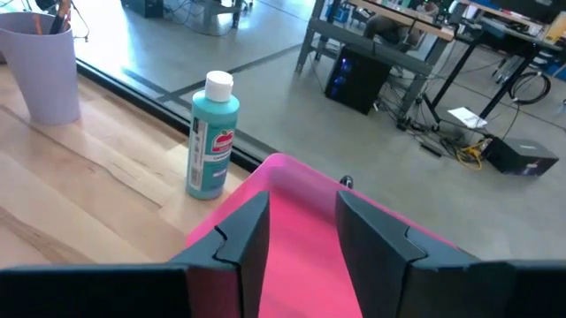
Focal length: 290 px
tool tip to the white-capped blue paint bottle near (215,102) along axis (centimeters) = 20
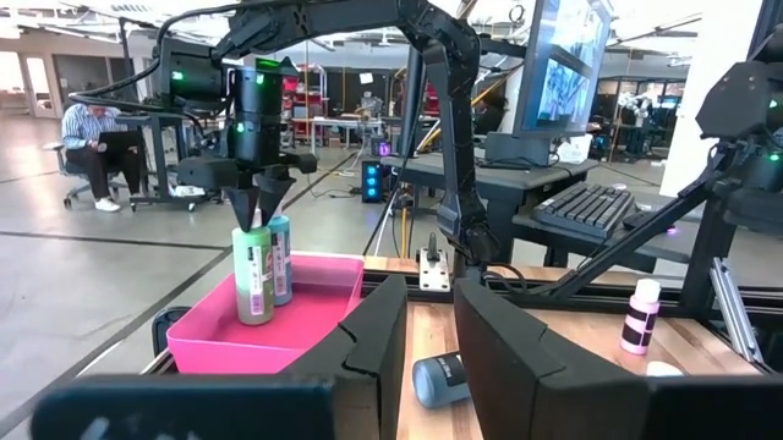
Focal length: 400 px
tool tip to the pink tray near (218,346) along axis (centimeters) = 24
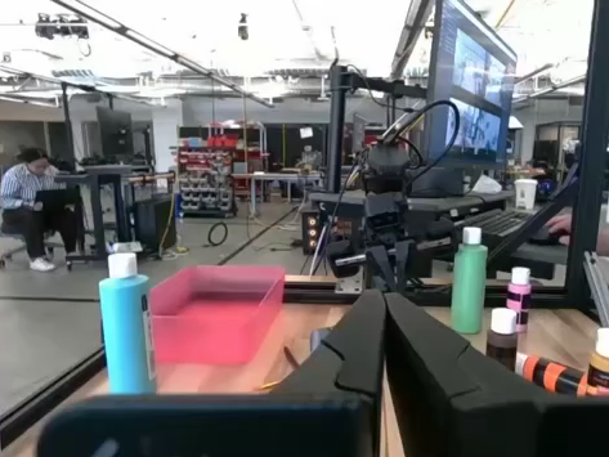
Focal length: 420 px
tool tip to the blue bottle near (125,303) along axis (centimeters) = 22
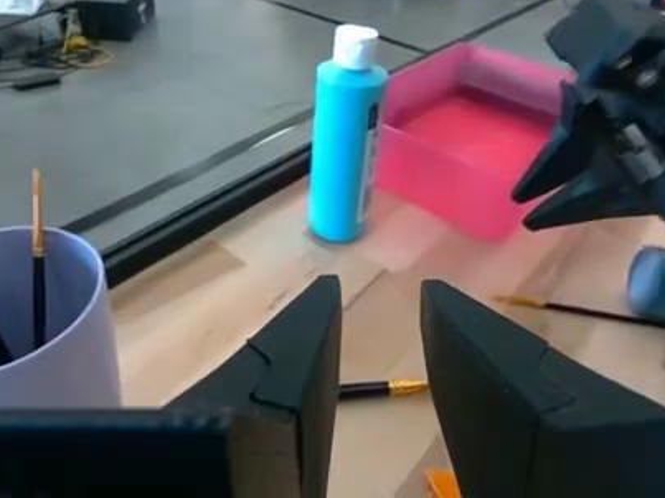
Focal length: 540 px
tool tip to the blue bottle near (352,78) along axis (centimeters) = 26
